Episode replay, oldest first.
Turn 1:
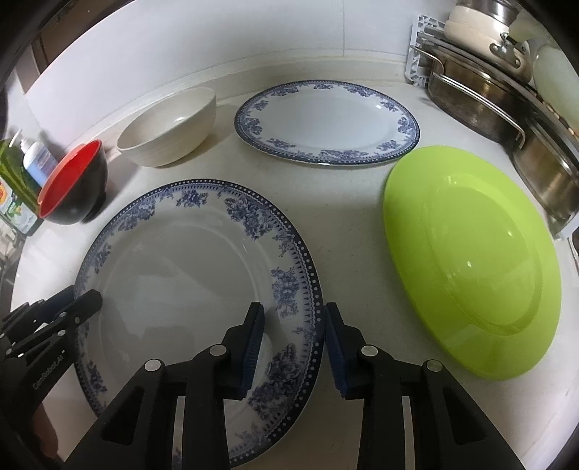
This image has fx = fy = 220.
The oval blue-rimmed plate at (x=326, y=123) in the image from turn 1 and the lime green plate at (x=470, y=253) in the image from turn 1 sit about 198 millimeters from each other.
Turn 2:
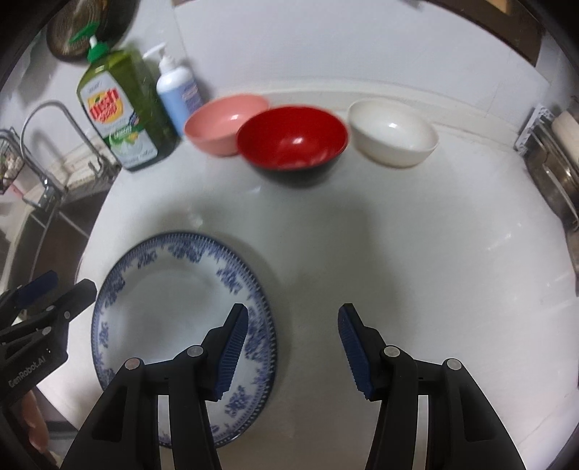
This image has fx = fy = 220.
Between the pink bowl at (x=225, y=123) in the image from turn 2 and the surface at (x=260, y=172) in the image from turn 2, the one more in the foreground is the surface at (x=260, y=172) in the image from turn 2.
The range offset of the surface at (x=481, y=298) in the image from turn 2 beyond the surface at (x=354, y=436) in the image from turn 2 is 39 millimeters.
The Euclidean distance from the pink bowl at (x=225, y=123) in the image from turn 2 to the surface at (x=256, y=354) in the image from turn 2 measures 326 millimeters.
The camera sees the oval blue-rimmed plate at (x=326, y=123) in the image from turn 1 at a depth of 222 millimeters.
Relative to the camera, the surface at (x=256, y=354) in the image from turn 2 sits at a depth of 158 millimeters.
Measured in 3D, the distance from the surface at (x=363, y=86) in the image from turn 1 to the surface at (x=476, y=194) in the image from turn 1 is 224 millimeters.
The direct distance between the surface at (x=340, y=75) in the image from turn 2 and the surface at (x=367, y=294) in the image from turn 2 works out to 334 millimeters.
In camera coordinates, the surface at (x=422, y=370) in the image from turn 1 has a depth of 64 millimeters.
